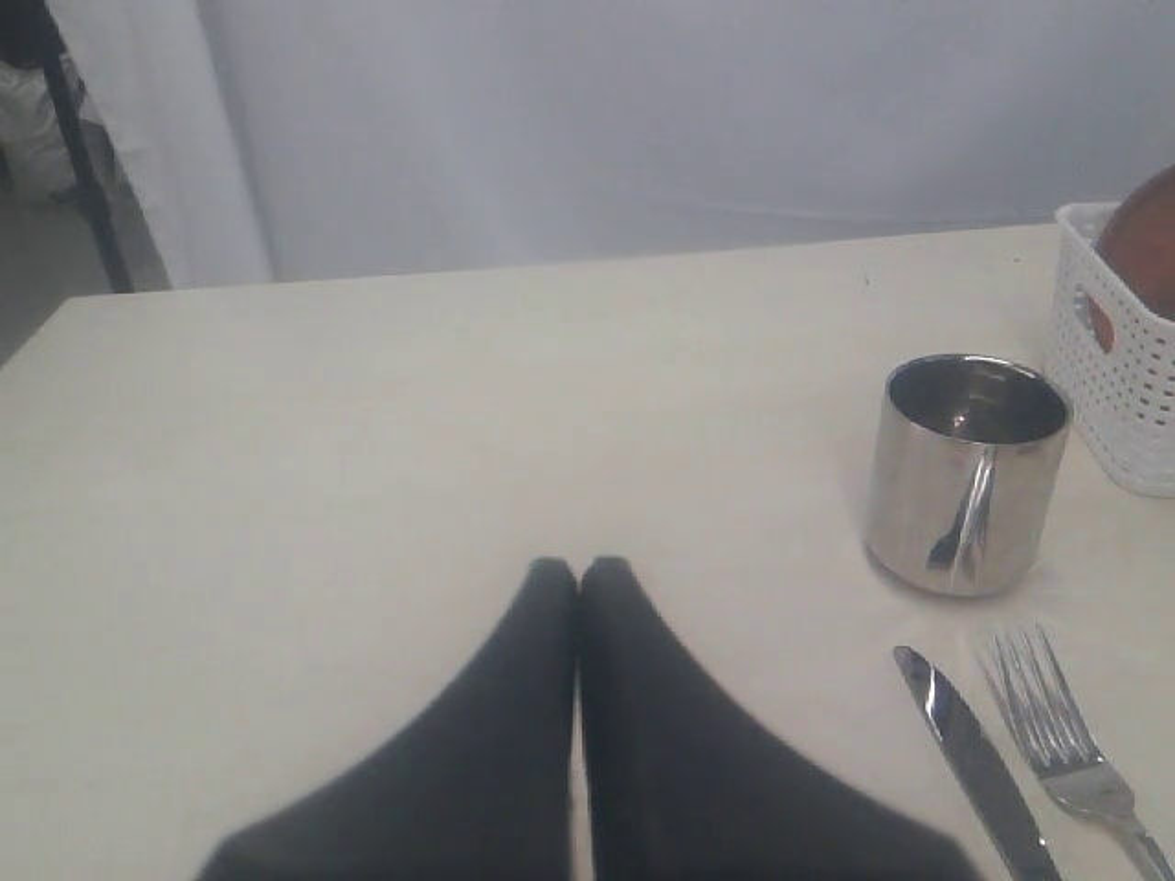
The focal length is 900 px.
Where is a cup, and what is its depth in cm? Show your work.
Position in the image: (951, 408)
Edge pixels: (947, 594), (985, 357)
Apparent size = √((985 − 947)² + (594 − 357)²) = 240 px
Real size ≈ 10.1 cm
Depth = focal length × real size / apparent size = 900 × 10.1 / 240 = 37.9 cm
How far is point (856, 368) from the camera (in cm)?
53.8
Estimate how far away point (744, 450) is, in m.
0.472
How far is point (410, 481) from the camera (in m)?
0.469
